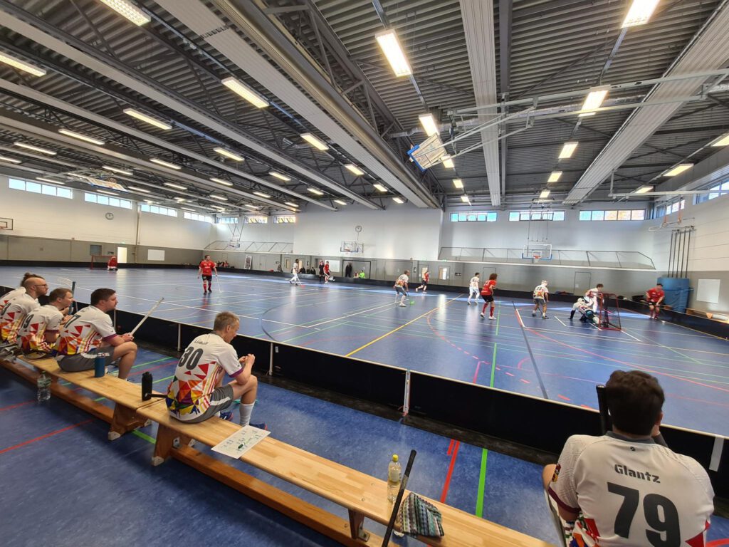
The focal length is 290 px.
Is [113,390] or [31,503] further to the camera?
[113,390]

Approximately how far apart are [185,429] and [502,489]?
9.91 ft

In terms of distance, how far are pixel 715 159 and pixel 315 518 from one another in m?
22.0

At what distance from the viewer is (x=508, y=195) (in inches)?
965

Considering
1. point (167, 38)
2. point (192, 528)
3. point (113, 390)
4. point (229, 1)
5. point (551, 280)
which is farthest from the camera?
point (551, 280)

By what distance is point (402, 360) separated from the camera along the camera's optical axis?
631 cm

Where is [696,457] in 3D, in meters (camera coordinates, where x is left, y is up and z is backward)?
(-3.19, -1.77, -2.83)

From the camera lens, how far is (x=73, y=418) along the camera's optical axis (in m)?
3.59

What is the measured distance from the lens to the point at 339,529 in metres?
2.13

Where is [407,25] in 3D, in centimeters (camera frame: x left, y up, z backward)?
(-103, 591, -700)

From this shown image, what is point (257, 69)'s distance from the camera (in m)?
7.88

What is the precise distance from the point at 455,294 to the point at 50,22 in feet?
81.2

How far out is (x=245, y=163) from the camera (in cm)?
1998

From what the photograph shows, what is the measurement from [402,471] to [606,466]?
2.10 metres

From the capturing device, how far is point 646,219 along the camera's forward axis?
848 inches

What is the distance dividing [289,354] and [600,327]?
42.4 ft

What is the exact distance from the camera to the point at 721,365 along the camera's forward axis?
7.59m

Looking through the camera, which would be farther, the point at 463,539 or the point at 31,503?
the point at 31,503

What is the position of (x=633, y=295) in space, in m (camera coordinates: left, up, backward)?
(-19.67, -1.59, -21.45)

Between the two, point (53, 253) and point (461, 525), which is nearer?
point (461, 525)

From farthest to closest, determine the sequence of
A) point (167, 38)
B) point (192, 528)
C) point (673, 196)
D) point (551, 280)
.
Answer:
1. point (551, 280)
2. point (673, 196)
3. point (167, 38)
4. point (192, 528)

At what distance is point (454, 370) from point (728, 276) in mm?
15581

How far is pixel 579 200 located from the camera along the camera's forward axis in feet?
69.8
